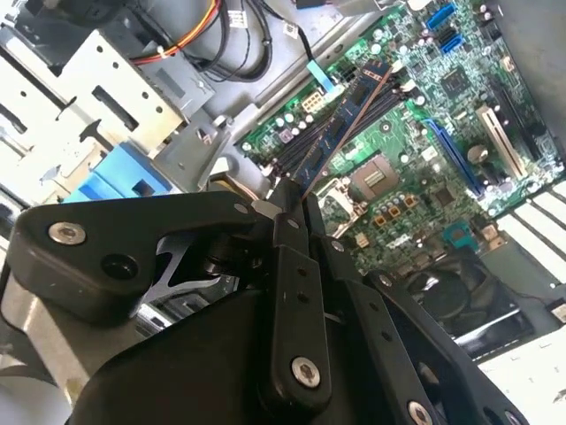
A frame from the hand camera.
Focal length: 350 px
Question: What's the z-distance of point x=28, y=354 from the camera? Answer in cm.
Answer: Around 7.3 cm.

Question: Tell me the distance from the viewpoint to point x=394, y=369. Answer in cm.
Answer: About 7.1 cm.

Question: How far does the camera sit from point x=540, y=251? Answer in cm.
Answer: Depth: 32.5 cm.

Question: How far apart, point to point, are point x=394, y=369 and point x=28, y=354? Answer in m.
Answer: I'd say 0.077 m.

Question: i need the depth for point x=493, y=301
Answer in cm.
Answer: Approximately 28.5 cm.

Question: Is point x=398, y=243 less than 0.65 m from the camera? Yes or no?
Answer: yes

